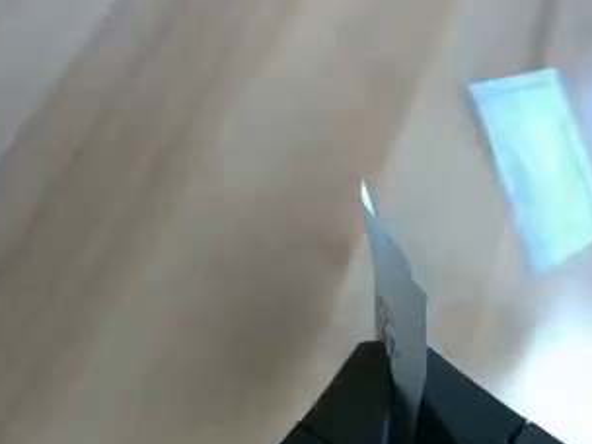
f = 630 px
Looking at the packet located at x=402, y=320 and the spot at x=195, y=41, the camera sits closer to the packet located at x=402, y=320.
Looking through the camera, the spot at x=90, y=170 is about 12.2 centimeters away.
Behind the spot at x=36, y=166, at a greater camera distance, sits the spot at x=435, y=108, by 7.1 centimeters.
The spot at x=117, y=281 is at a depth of 11.9 centimeters.
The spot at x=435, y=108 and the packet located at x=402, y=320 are 10.8 centimeters apart.
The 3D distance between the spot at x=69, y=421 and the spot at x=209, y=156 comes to 5.9 centimeters.
